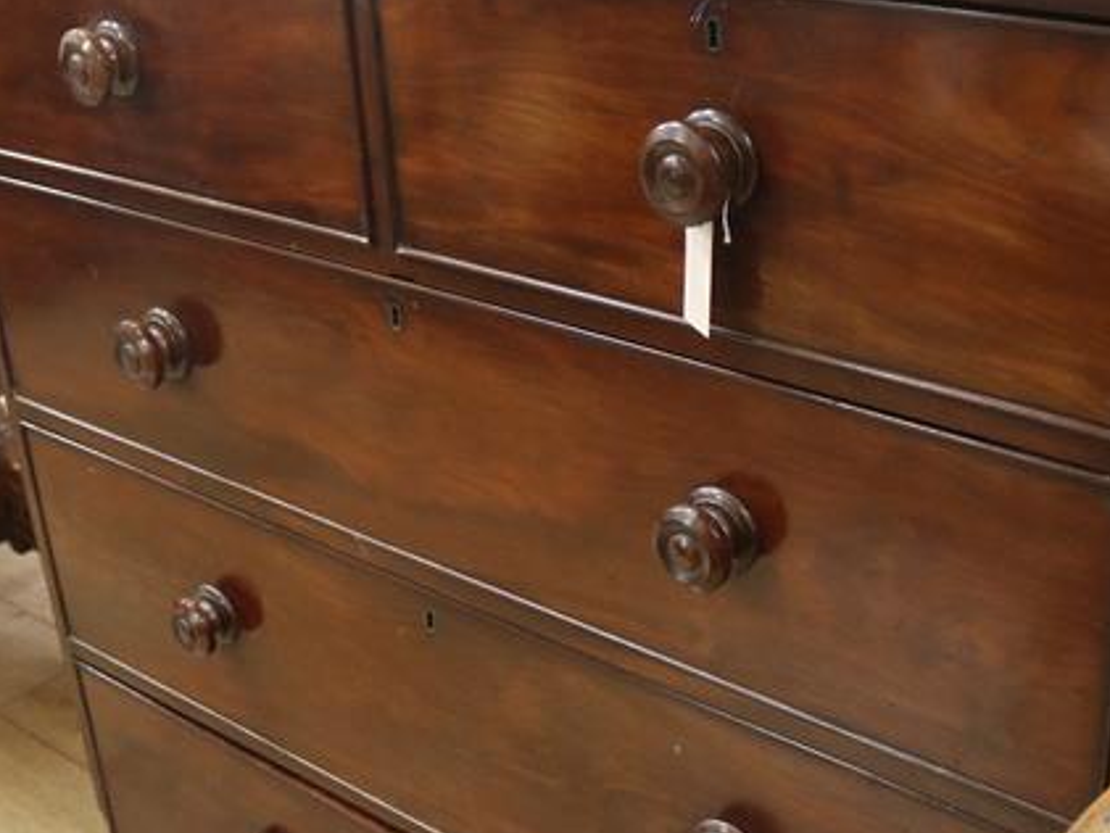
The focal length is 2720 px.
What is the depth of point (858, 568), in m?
1.632
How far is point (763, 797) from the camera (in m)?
1.772
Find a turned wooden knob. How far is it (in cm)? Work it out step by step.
Location: (697, 167)
Opposite edges: (647, 199), (747, 133)
Size in the image = sqrt((747 - 647)**2 + (199 - 133)**2) = 120 px
Real size ~ 6.8 cm
Depth = focal length * real size / size in the image = 2720 * 6.8 / 120 = 154.1 cm
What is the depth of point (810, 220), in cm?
154.9
